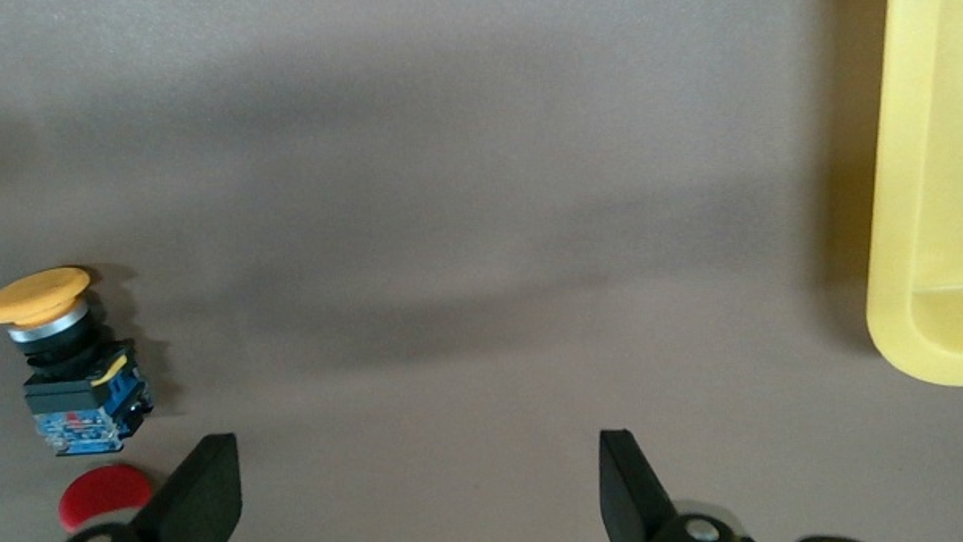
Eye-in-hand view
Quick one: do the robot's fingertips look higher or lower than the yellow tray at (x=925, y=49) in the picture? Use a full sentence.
The robot's fingertips are lower in the picture.
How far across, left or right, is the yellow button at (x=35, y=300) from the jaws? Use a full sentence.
The horizontal offset in the image from the tool tip to the yellow button at (x=35, y=300) is 6.2 in left.
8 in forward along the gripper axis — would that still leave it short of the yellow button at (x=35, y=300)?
no
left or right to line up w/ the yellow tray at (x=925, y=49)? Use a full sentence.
In this image, the yellow tray at (x=925, y=49) sits on the gripper's right.
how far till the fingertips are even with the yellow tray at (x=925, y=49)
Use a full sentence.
Measured along the approach axis, the fingertips are short of the yellow tray at (x=925, y=49) by 1.2 in.
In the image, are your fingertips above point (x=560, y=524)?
Yes.
